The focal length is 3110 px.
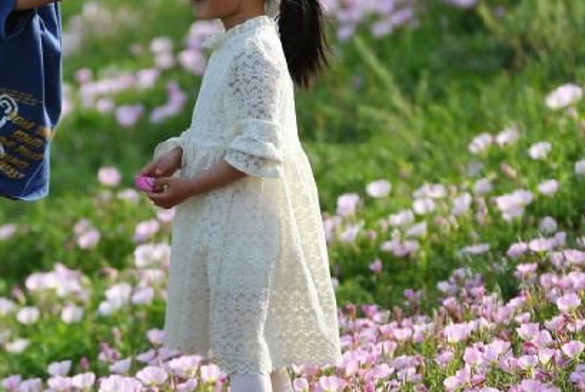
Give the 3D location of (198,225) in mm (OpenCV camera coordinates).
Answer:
(-261, 81, 8600)

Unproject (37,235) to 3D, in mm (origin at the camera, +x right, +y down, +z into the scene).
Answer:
(-1166, 180, 14255)

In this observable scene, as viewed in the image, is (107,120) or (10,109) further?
(107,120)

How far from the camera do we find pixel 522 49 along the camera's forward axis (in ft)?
47.6

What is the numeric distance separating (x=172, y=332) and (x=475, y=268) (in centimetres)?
250

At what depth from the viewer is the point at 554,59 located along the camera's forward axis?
14.0m

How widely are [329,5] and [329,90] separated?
151 centimetres

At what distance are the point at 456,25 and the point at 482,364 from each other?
7134 mm

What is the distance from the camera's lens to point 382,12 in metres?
16.0

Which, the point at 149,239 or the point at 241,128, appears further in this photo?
the point at 149,239

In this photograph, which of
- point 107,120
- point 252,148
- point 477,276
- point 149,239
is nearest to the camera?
point 252,148

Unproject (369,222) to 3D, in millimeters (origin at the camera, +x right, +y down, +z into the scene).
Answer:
(305, 105, 12318)

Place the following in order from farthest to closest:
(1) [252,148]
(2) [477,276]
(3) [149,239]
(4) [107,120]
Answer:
1. (4) [107,120]
2. (3) [149,239]
3. (2) [477,276]
4. (1) [252,148]

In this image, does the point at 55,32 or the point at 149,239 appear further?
the point at 149,239

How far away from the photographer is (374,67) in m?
15.0

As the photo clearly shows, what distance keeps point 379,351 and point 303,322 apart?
126 cm

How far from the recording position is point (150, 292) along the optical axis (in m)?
12.0

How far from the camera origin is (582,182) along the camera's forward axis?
38.1 feet

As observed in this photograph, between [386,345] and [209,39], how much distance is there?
4.95 feet

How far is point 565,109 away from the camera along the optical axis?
1280 centimetres

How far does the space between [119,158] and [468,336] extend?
6.41 metres

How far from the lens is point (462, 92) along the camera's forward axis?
1441 centimetres

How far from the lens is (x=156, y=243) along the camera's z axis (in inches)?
525
